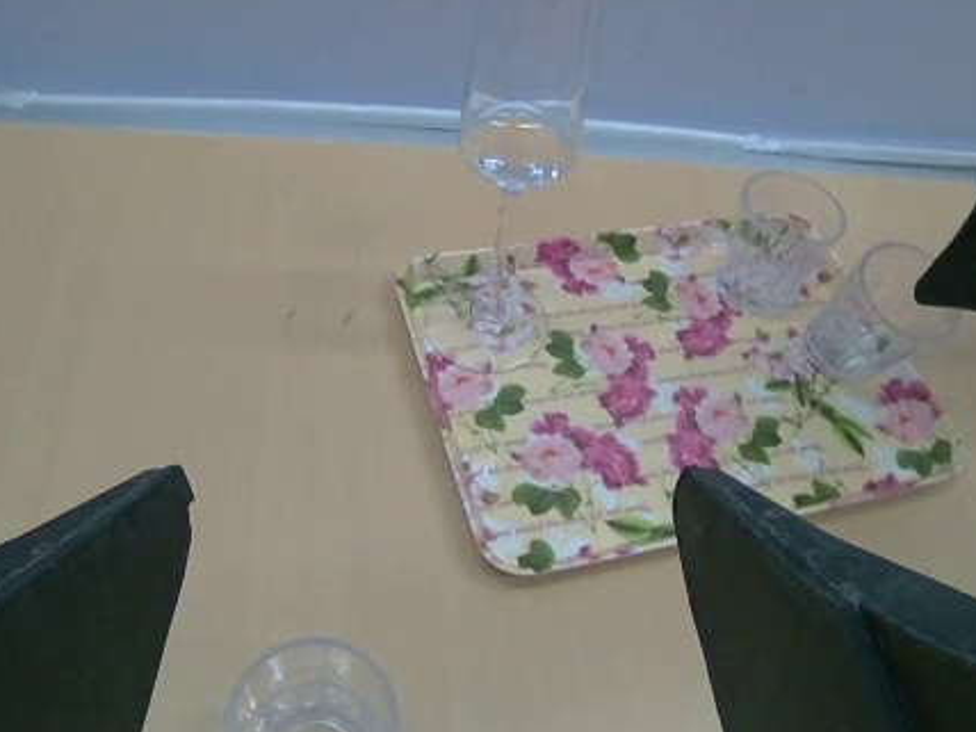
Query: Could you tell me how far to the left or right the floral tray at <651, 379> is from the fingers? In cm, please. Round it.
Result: 11 to the right
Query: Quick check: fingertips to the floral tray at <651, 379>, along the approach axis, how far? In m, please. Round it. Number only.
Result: 0.25
